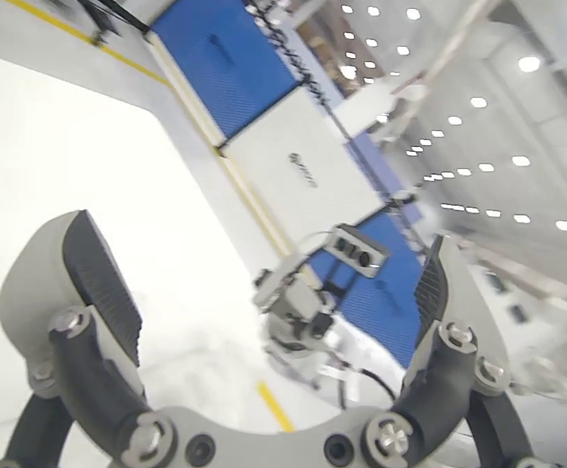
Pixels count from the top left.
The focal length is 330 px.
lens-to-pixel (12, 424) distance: 9.1 inches
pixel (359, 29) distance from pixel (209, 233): 259.0 inches
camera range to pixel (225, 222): 103.8 inches
